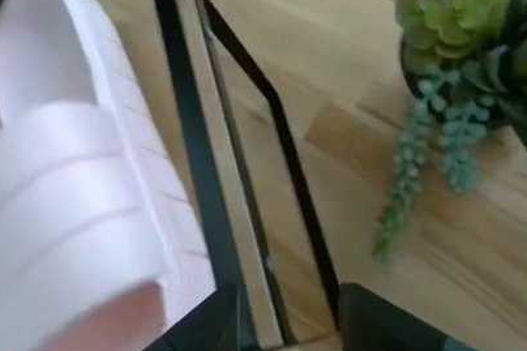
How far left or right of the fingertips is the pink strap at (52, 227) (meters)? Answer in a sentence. Measured sideways from the fingers, the position of the pink strap at (52, 227) is 0.085 meters to the left.
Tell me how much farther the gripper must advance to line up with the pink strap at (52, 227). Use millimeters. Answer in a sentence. To be level with the pink strap at (52, 227), the gripper must still advance 49 millimeters.
